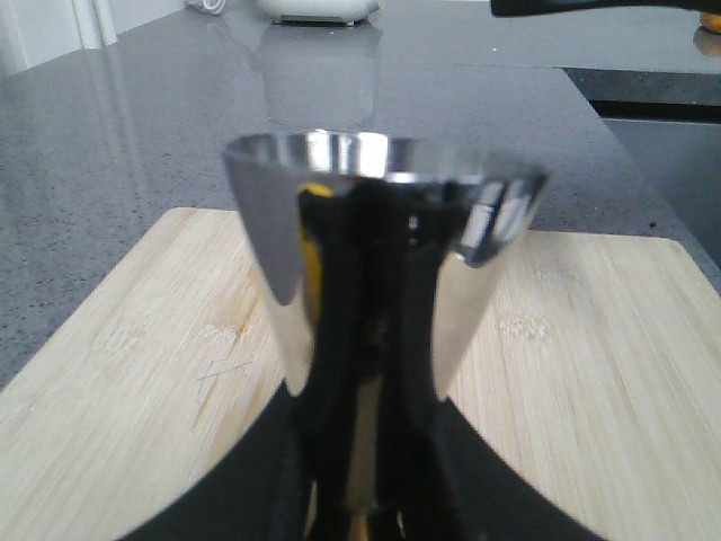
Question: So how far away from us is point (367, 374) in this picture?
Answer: around 72 mm

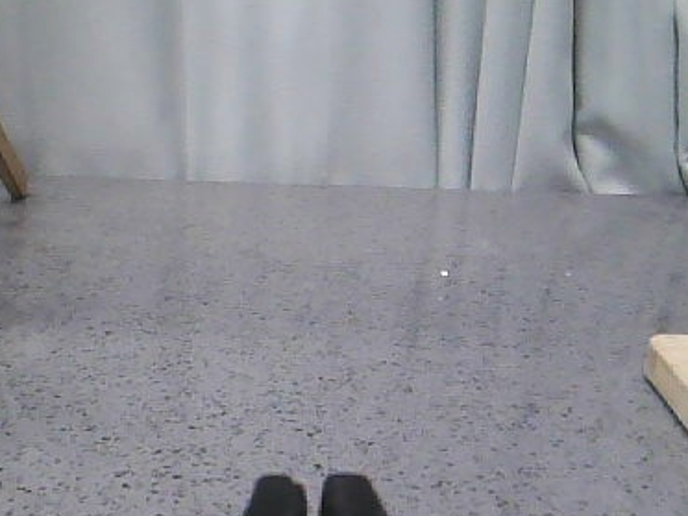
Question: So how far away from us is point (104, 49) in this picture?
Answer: around 673 mm

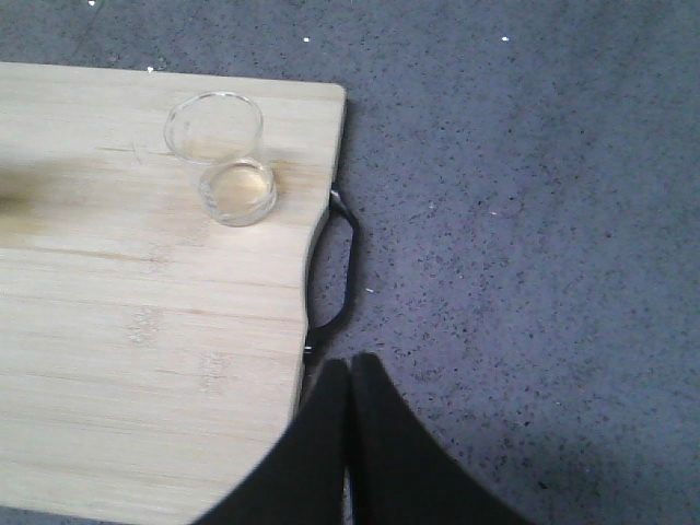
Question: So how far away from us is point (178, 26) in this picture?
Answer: around 430 mm

